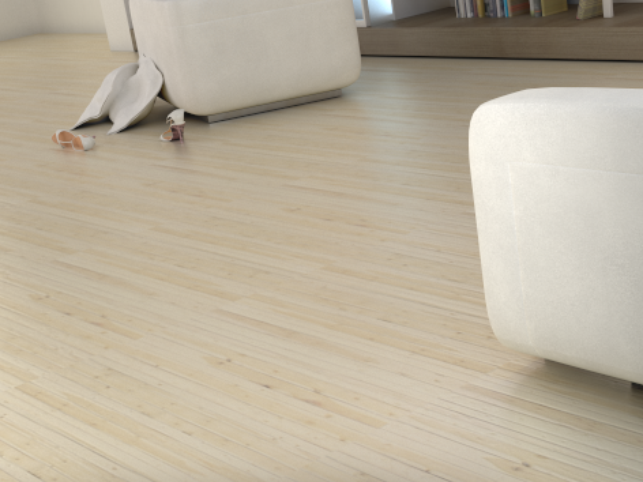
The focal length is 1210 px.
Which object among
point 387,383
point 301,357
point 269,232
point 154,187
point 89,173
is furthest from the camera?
point 89,173

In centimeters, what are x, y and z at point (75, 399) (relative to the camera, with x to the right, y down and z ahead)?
(-53, 35, 264)

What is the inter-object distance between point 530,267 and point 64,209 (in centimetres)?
259

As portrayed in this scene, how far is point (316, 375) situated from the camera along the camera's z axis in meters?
2.56

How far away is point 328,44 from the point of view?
5.69 metres

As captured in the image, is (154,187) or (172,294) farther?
(154,187)

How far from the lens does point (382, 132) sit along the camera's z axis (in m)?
4.90

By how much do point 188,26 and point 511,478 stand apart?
3848mm

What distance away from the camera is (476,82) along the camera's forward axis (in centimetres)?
570

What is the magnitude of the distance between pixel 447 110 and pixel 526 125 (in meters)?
3.04

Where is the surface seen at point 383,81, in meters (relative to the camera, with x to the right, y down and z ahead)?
(0.31, -0.80, 6.13)

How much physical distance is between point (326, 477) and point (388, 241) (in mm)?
1397

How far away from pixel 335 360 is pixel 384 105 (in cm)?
300

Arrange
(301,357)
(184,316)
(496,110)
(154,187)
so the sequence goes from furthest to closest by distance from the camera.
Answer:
(154,187)
(184,316)
(301,357)
(496,110)

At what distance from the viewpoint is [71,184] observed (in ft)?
15.9

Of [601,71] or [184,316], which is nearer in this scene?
[184,316]

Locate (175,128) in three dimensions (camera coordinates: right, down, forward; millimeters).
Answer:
(-634, -485, 5339)

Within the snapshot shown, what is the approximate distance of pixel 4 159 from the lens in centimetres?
559

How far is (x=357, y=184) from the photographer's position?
413 centimetres

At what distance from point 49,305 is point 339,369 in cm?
110

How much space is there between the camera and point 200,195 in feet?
14.2

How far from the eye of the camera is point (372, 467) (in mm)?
2106
